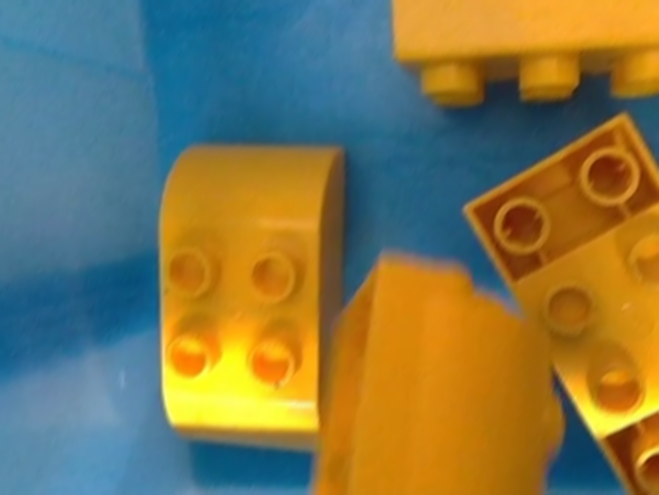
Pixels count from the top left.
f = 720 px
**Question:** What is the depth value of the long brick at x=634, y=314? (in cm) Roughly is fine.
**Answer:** about 12cm

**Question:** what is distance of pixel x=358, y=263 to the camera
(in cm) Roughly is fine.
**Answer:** about 15cm

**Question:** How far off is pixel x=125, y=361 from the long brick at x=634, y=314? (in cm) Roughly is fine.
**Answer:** about 10cm

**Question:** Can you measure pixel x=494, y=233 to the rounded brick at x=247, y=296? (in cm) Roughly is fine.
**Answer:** about 5cm

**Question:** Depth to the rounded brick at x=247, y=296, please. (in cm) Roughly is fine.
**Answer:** about 13cm

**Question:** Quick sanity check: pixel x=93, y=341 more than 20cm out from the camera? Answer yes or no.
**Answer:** no

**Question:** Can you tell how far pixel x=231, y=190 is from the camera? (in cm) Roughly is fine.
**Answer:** about 14cm

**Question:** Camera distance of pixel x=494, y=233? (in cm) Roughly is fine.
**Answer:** about 13cm

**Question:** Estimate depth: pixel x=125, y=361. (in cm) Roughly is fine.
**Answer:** about 15cm

